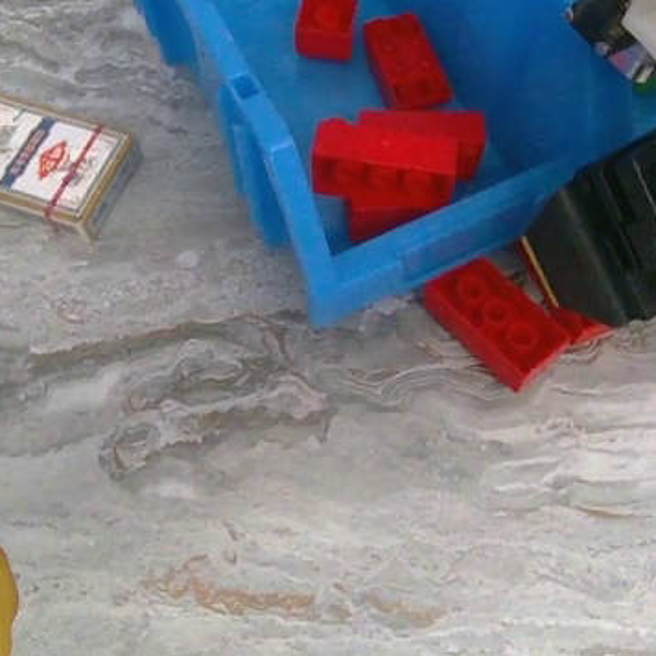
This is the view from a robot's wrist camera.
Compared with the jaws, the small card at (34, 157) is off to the left.
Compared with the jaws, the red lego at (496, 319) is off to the right.
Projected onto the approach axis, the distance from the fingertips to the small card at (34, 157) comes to 294 mm.
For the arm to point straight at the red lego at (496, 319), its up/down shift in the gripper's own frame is 76 mm down.
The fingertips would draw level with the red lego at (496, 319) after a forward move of 232 mm.
